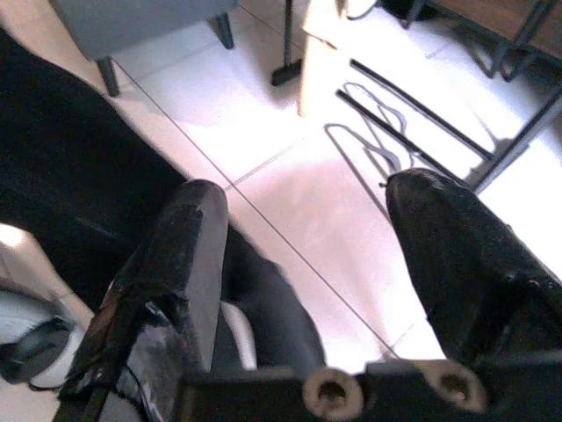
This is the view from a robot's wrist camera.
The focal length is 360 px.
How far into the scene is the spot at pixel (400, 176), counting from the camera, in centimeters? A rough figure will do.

10 cm.

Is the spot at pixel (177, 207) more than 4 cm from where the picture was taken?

Yes.

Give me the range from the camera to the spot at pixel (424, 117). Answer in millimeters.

1032 mm.

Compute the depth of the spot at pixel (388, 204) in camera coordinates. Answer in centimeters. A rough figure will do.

10 cm.

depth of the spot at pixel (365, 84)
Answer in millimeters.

1118 mm.

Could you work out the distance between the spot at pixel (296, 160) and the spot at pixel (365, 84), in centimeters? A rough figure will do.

37 cm.

